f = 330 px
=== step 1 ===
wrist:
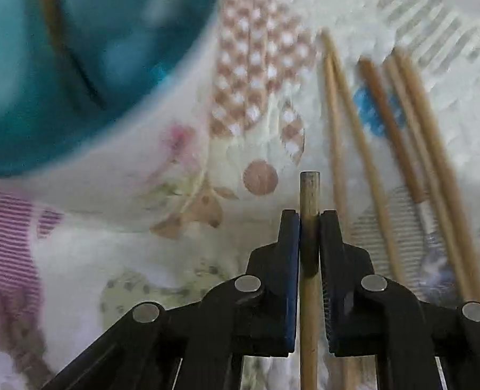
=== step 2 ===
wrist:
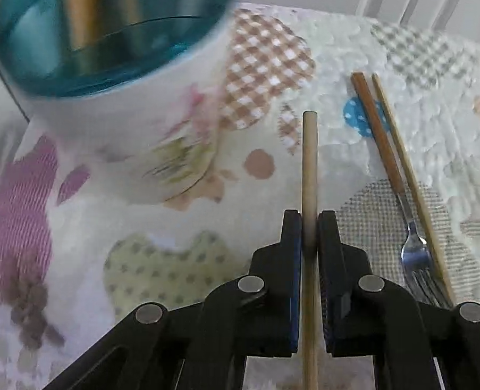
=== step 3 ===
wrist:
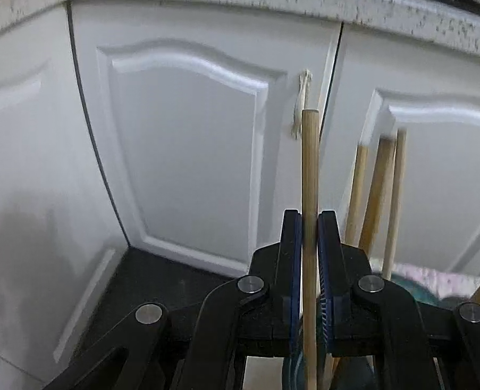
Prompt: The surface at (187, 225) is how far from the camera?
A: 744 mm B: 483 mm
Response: A

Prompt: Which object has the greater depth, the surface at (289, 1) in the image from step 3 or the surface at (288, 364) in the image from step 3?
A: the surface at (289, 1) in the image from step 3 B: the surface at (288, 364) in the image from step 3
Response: A

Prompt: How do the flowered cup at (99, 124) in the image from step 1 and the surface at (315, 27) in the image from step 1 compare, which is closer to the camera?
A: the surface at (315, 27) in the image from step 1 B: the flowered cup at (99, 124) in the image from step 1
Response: B

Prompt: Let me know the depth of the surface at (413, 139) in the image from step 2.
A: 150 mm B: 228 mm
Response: B

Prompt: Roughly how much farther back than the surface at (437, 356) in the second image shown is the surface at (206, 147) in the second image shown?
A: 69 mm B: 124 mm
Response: B

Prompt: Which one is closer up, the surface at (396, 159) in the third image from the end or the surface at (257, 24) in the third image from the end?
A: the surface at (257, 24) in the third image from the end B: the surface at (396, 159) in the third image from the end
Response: B

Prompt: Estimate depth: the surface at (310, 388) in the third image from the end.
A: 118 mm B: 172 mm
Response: A

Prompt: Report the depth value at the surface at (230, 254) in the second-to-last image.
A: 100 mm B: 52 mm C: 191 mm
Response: C

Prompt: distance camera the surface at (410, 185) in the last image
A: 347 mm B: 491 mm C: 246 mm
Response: B

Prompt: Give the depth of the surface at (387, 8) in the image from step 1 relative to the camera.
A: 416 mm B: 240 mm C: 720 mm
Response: B

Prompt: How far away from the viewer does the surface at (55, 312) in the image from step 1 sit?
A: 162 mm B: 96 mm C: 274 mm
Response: A

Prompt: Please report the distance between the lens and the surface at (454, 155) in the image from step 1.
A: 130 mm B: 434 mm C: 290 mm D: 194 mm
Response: D

